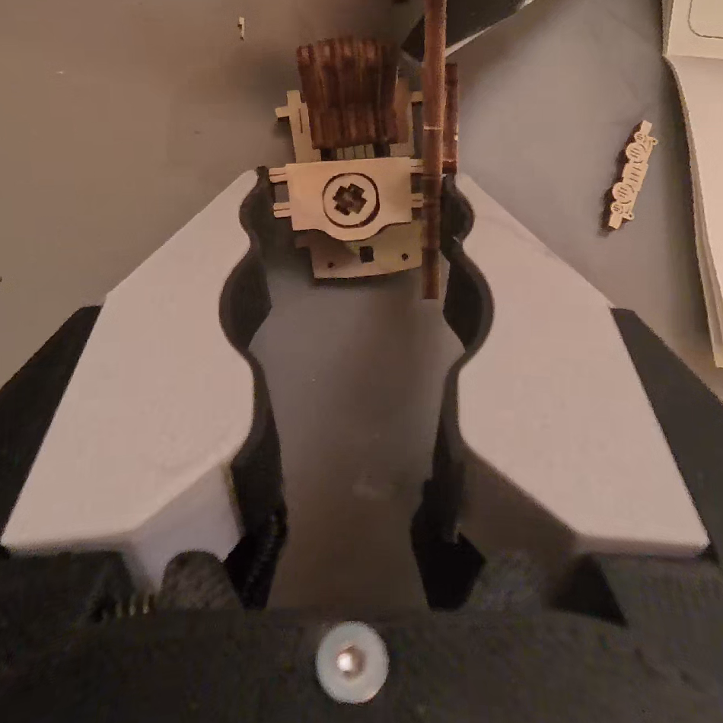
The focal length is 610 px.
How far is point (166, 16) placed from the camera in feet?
0.477

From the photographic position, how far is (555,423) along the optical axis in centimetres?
7.8

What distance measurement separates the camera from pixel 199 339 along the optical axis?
0.087m

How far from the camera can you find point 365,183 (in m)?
0.131
